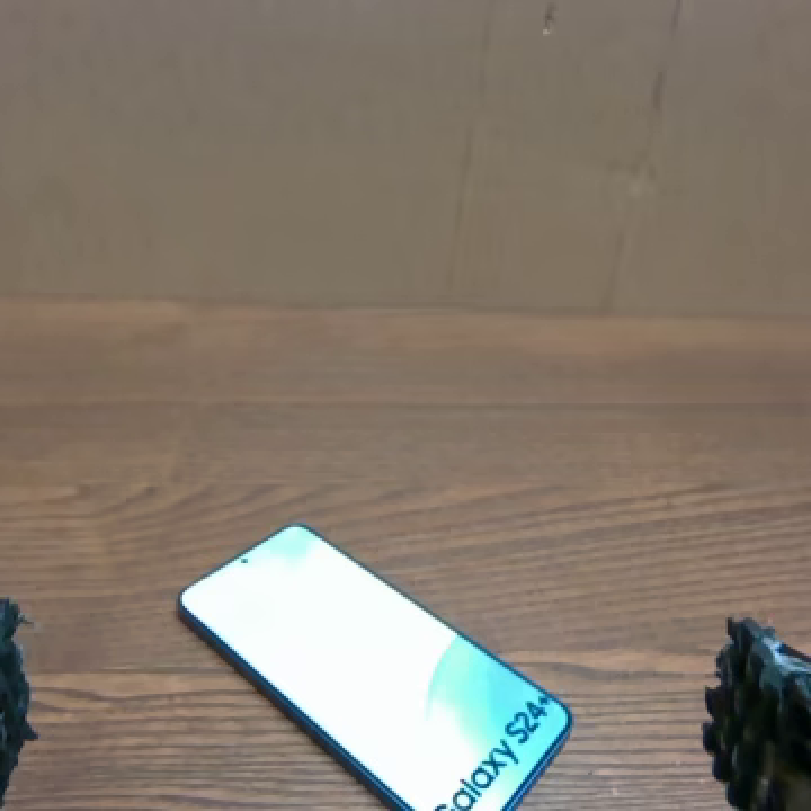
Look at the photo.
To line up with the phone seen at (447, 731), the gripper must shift right.
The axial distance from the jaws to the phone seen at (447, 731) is 0.12 m.
